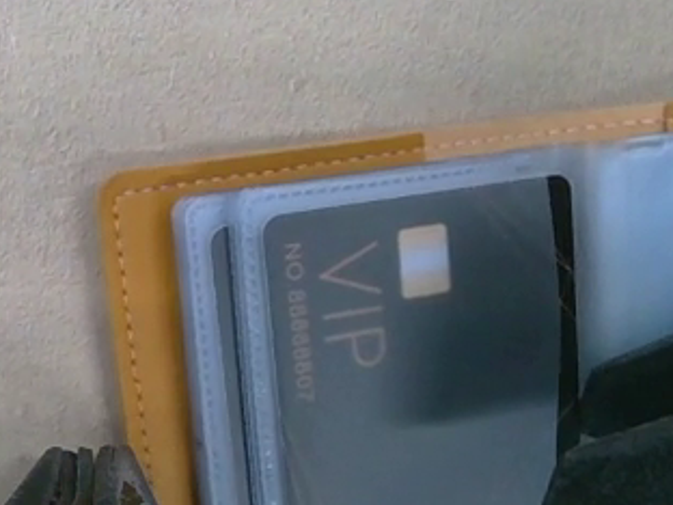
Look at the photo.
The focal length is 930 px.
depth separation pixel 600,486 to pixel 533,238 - 0.032m
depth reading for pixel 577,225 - 0.164m
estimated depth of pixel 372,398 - 0.154m
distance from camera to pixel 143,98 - 0.146m
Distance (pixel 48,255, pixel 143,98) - 0.029m
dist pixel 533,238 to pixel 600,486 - 0.046m
